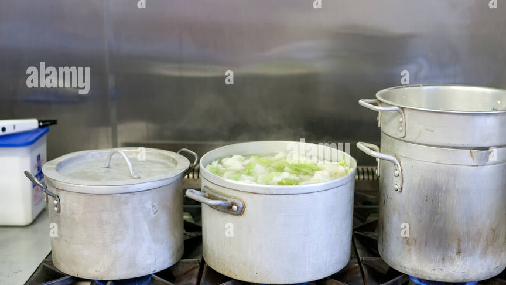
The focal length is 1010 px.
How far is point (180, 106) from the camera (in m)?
2.37
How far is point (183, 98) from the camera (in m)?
2.36
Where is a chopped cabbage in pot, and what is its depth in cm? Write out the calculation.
Position in the image: (277, 169)
Edges: (208, 168), (351, 169)
Size in pixels = sqrt((351 - 208)^2 + (169 - 168)^2) = 143 px
True size: about 27.4 cm
Distance = focal length * true size / size in pixels = 1010 * 27.4 / 143 = 193.5 cm
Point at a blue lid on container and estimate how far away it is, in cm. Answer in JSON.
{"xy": [10, 139], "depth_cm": 210.9}
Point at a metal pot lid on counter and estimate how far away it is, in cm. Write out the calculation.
Position in the image: (115, 170)
Edges: (44, 175), (188, 165)
Size in pixels = sqrt((188 - 44)^2 + (175 - 165)^2) = 144 px
True size: about 27.5 cm
Distance = focal length * true size / size in pixels = 1010 * 27.5 / 144 = 192.9 cm
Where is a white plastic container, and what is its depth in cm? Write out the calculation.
Position in the image: (10, 176)
Edges: (9, 224), (12, 135)
Size in pixels = sqrt((12 - 9)^2 + (224 - 135)^2) = 89 px
True size: about 18.8 cm
Distance = focal length * true size / size in pixels = 1010 * 18.8 / 89 = 213.3 cm
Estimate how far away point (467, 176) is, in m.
1.81
